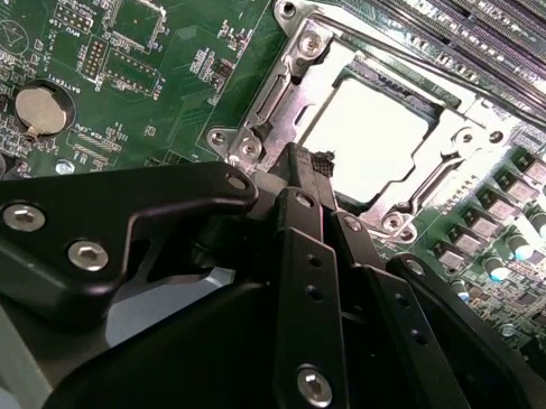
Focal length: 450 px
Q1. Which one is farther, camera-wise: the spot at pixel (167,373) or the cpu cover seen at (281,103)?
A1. The cpu cover seen at (281,103), I'd say.

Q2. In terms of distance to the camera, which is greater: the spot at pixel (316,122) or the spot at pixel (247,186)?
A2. the spot at pixel (316,122)

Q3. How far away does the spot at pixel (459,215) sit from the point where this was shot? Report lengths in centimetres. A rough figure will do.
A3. Close to 19 cm.

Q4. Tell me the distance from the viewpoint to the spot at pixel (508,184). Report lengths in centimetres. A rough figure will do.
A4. I'd estimate 18 cm.

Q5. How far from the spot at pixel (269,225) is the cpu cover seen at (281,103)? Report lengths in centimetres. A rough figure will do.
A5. It's about 7 cm.

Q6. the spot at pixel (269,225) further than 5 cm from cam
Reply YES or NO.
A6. YES.

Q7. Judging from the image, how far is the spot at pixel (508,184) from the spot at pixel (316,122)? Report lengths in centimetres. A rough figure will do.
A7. 8 cm or so.

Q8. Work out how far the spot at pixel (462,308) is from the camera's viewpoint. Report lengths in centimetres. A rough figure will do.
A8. About 11 cm.

